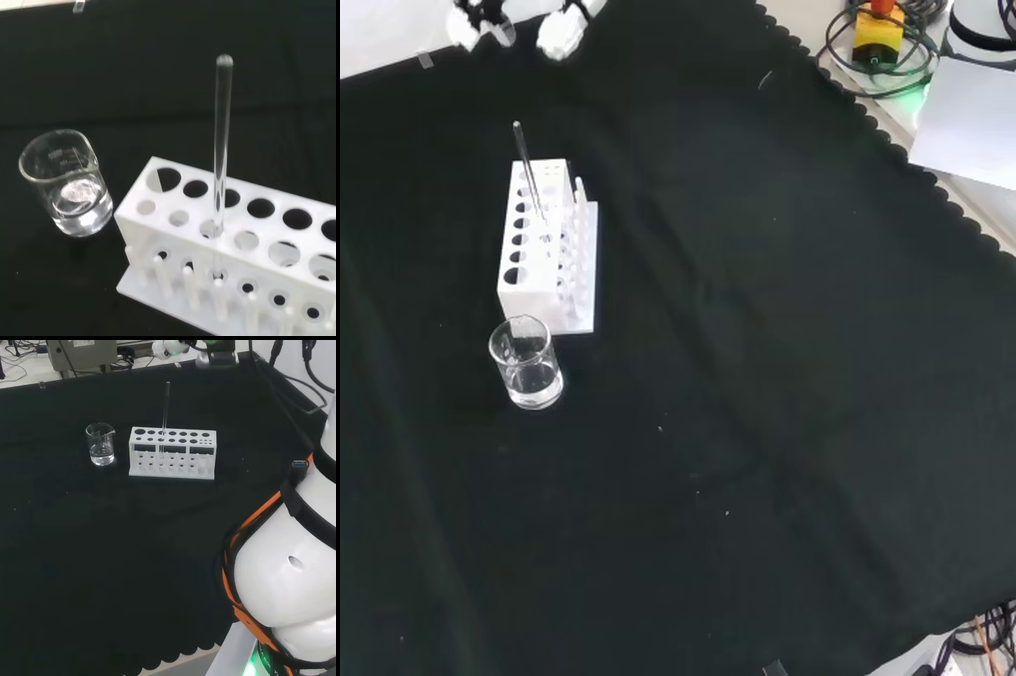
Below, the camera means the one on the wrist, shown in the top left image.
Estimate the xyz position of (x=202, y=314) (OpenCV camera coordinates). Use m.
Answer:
(0.030, 0.127, 0.373)

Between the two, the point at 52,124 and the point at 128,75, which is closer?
the point at 52,124

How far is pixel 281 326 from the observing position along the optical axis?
32.7 cm

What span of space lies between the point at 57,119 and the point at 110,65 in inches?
5.11

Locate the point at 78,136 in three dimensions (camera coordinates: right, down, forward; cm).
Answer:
(-8.8, -3.1, 41.8)

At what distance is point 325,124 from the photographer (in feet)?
1.670

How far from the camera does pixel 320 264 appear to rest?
1.263ft

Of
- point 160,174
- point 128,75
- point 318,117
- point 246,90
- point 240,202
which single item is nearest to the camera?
point 240,202

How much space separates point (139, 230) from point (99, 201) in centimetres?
9.1

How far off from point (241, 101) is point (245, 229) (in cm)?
26.9

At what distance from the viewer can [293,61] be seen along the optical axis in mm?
597

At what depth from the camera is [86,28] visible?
742mm

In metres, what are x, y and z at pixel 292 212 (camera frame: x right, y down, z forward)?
(0.103, 0.037, 0.356)

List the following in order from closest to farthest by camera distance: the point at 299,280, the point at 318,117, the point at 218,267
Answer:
the point at 299,280, the point at 218,267, the point at 318,117

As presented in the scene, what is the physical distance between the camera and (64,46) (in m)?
0.711

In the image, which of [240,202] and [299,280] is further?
[240,202]

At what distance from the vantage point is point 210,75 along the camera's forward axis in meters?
0.604

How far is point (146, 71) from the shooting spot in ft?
2.075

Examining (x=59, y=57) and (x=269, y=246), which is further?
(x=59, y=57)

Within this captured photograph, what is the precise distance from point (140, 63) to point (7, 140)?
8.83 inches

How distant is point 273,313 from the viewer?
363 millimetres

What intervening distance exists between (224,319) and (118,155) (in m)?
0.243

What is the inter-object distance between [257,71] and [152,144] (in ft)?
0.621
